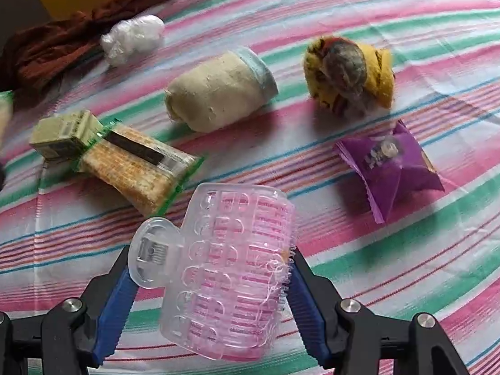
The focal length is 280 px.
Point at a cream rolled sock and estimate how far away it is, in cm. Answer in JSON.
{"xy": [221, 91], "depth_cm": 17.9}
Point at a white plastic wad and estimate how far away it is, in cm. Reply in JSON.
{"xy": [132, 35], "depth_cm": 26.6}
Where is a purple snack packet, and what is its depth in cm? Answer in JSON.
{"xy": [388, 167], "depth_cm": 12.7}
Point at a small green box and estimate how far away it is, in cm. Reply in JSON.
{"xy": [67, 133], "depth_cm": 21.6}
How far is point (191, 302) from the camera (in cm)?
9.3
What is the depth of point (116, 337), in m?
0.08
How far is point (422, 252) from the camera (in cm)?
12.5
